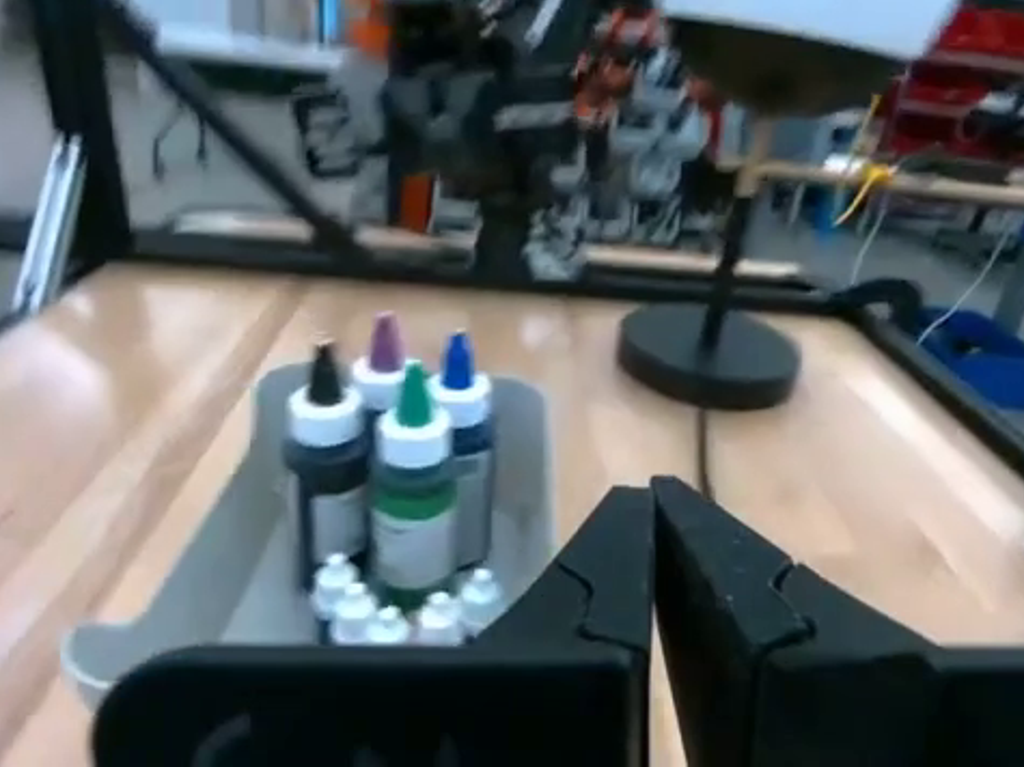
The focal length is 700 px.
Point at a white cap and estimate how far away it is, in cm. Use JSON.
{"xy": [326, 425], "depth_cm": 27.9}
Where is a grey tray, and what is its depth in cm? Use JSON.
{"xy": [229, 602], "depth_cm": 29.3}
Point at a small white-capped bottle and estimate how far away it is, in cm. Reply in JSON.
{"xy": [354, 615], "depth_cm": 26.0}
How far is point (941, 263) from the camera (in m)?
3.715
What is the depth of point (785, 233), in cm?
362.4
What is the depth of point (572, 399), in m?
0.515
